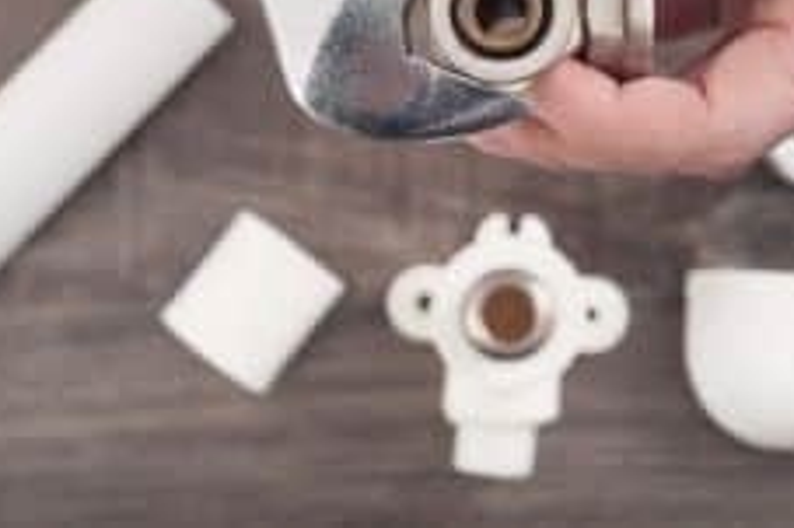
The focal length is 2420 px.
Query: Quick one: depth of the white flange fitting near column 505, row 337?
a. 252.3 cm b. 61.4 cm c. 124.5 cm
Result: b
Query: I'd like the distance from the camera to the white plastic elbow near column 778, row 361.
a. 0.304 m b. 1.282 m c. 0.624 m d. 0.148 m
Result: c
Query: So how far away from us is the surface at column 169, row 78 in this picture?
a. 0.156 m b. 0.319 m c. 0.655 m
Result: c
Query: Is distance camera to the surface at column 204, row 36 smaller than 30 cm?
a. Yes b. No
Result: b
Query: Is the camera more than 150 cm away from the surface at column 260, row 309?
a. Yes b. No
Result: b
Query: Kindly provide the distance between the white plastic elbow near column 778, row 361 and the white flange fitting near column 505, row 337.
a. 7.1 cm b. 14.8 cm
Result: a
